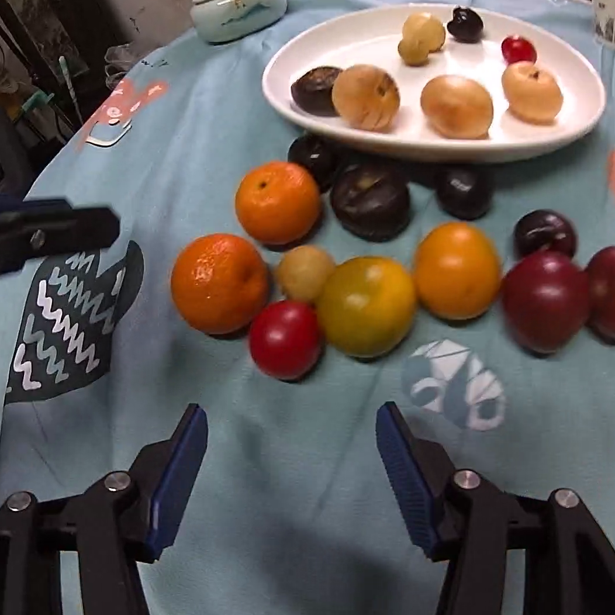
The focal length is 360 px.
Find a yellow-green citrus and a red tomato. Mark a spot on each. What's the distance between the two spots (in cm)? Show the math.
Yellow-green citrus: pixel (366, 306), depth ≈ 12.8 cm
Red tomato: pixel (285, 338), depth ≈ 14.1 cm
Offset in the image plane ≈ 3.2 cm
Depth offset = 14.1 − 12.8 = 1.3 cm
Straight-line distance = √(offset in the image plane² + depth offset²) = √(3.2² + 1.3²) = 3.5 cm
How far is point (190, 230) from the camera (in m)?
0.216
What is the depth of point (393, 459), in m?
0.097
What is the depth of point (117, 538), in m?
0.055
